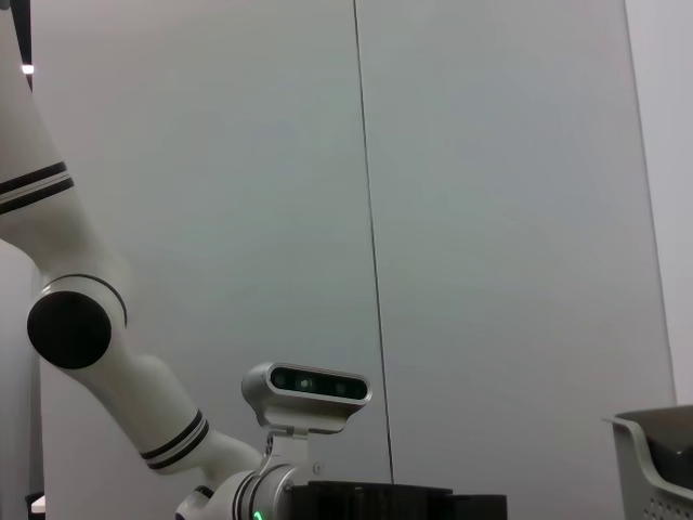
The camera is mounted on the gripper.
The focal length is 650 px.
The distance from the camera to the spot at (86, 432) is 72 cm.
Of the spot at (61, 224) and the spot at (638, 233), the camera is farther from the spot at (638, 233).
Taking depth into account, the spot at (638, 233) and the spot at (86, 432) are 74 cm apart.
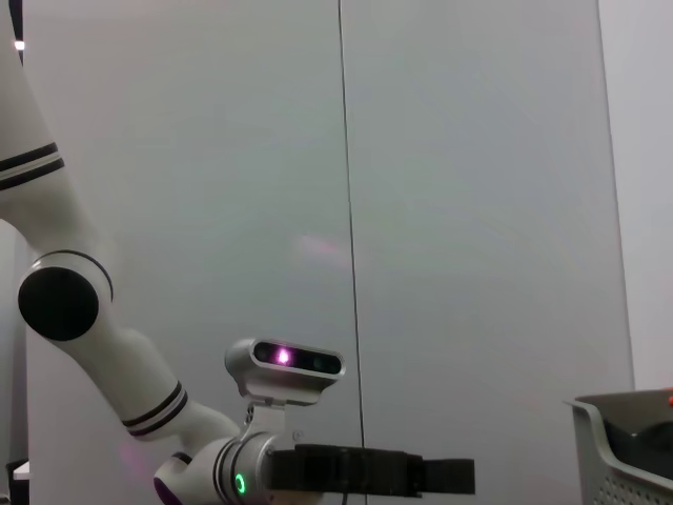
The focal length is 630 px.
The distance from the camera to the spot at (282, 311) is 80 cm.
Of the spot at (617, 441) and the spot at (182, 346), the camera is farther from the spot at (182, 346).
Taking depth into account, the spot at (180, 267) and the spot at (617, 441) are 52 cm apart.
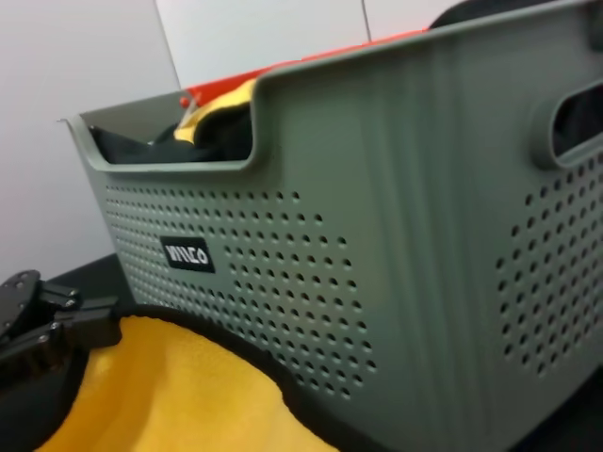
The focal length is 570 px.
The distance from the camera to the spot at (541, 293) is 28 cm.
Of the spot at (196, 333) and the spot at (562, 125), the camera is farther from the spot at (196, 333).
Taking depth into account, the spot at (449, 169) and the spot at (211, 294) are 20 cm apart.
